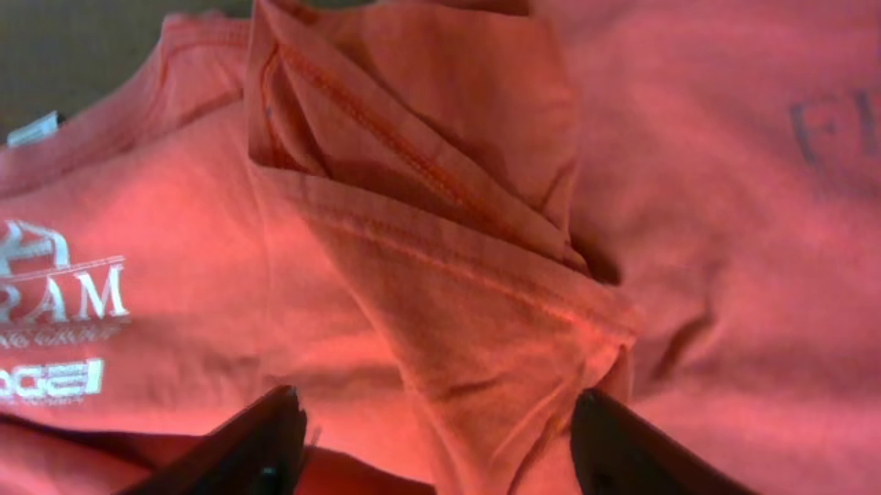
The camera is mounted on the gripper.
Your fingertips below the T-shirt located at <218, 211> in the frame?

Yes.

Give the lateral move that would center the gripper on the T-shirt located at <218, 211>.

Left by 3.7 in.

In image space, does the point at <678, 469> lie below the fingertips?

Yes.

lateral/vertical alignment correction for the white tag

Left by 8.1 in, up by 1.2 in.

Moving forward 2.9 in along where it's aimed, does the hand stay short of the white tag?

Yes.

